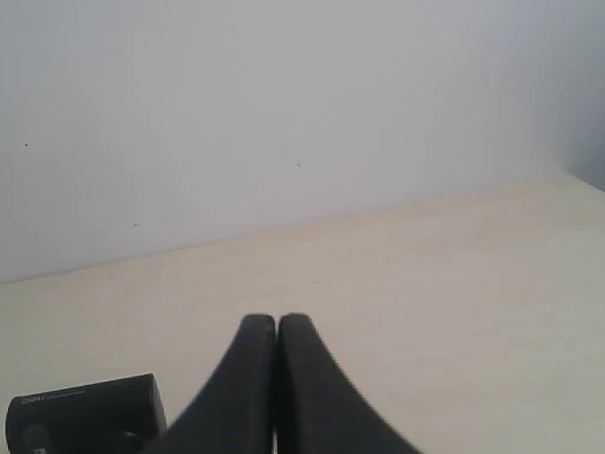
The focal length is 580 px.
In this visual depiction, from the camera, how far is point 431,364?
0.454 metres

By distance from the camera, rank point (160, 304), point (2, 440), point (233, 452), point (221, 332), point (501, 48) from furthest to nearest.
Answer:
point (501, 48) → point (160, 304) → point (221, 332) → point (2, 440) → point (233, 452)

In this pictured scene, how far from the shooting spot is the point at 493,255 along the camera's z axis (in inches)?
23.17

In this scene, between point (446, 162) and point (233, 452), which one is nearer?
point (233, 452)

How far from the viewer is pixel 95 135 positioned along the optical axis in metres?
0.618

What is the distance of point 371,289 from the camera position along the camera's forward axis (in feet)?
1.837

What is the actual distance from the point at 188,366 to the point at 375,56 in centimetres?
37.8

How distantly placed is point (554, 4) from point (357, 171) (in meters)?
0.277

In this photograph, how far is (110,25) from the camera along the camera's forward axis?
57.1cm

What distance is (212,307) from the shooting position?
56.9 centimetres

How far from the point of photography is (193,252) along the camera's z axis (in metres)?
0.685

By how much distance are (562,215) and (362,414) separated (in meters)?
0.628

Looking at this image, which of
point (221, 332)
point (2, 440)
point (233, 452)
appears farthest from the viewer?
point (221, 332)

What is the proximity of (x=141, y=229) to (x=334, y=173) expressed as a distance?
0.784ft

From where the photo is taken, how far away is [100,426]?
366 millimetres

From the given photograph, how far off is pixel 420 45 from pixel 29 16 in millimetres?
407

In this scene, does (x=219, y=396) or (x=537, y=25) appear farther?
(x=537, y=25)

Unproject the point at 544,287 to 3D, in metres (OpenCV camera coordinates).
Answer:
(0.213, 0.052, 0.528)

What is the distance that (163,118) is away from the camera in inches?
24.49

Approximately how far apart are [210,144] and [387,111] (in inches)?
8.14

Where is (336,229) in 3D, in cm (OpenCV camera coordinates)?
(4.0, 0.3, 68.8)

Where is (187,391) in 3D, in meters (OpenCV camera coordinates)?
(-0.091, 0.129, 0.460)

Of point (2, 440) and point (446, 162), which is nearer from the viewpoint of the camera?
point (2, 440)
